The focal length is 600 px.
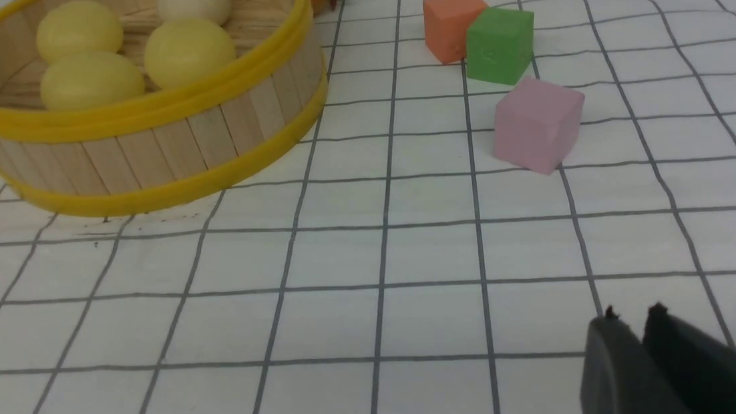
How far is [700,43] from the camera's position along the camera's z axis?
1.283 ft

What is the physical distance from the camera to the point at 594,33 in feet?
1.390

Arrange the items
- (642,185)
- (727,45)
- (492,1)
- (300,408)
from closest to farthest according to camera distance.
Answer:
(300,408), (642,185), (727,45), (492,1)

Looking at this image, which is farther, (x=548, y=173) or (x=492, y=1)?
(x=492, y=1)

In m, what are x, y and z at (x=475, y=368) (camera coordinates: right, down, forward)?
(0.044, 0.067, 0.247)

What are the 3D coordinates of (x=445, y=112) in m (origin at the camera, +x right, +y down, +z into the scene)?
(0.049, -0.060, 0.383)

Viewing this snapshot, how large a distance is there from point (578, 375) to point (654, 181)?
0.411 feet

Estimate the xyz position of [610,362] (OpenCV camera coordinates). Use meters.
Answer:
(0.037, 0.024, 0.092)

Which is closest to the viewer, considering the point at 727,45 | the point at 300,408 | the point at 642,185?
the point at 300,408

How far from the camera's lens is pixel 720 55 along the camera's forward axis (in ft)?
1.237

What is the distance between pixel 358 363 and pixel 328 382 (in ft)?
0.048

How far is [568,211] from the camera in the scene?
303mm

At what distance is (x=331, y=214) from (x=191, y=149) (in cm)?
8.4

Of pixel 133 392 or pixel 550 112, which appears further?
pixel 550 112

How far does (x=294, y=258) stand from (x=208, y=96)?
0.322ft

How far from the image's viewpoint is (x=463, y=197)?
0.323 meters

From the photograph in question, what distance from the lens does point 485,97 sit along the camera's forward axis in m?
0.388

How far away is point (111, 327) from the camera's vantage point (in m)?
0.294

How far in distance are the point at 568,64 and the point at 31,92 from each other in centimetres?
35.9

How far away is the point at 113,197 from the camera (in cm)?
34.0

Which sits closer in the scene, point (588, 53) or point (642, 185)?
point (642, 185)

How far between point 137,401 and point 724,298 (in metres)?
0.253

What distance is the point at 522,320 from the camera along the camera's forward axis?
26.0 centimetres
